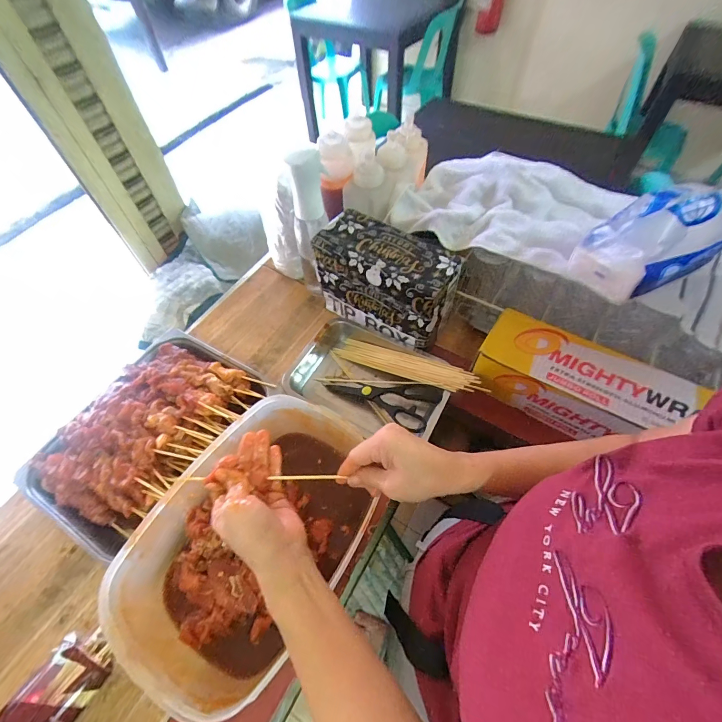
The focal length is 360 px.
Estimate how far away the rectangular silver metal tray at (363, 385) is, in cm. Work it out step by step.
Endpoints: (303, 351), (436, 423)
Physical size ~ 26.8 cm
Size in the image = sqrt((436 - 303)**2 + (423 - 351)**2) = 151 px
Depth = focal length * physical size / size in the image = 360 * 26.8 / 151 = 63.9 cm
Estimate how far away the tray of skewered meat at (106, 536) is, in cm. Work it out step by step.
Endpoints: (222, 353), (56, 524)
Physical size ~ 37.2 cm
Size in the image = sqrt((222 - 56)**2 + (524 - 353)**2) = 238 px
Depth = focal length * physical size / size in the image = 360 * 37.2 / 238 = 56.3 cm
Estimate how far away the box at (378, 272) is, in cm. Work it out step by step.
Endpoints: (310, 243), (451, 300)
Physical size ~ 27.3 cm
Size in the image = sqrt((451 - 310)**2 + (300 - 243)**2) = 152 px
Depth = focal length * physical size / size in the image = 360 * 27.3 / 152 = 64.7 cm
